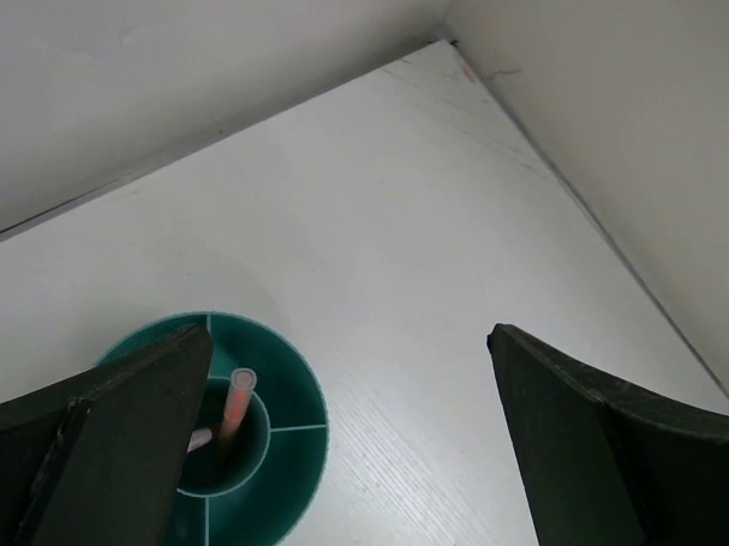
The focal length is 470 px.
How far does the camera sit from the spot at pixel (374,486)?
Roughly 38.8 centimetres.
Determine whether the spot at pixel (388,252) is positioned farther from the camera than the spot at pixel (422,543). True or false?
True.
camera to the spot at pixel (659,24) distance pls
Roughly 48.1 centimetres.
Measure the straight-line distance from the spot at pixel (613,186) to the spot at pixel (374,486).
Roughly 47.8 centimetres.
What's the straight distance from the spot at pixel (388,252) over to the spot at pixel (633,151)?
Roughly 33.9 centimetres.
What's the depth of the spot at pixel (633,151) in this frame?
Roughly 56.3 centimetres.
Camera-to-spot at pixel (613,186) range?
Roughly 60.3 centimetres.
